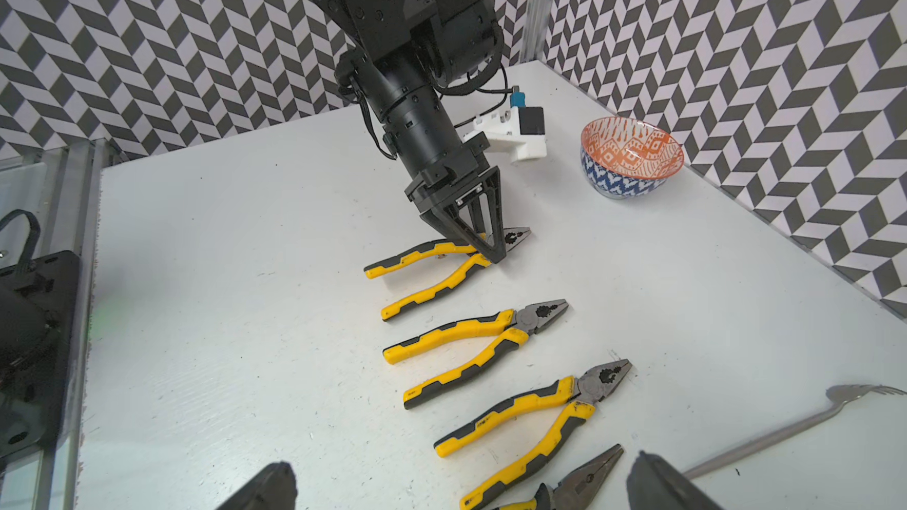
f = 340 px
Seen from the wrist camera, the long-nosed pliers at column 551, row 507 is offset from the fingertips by 2.9 inches right.
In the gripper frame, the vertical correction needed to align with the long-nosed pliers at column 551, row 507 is 5.8 inches down.
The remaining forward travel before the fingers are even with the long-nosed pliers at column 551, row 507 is 3.2 inches.
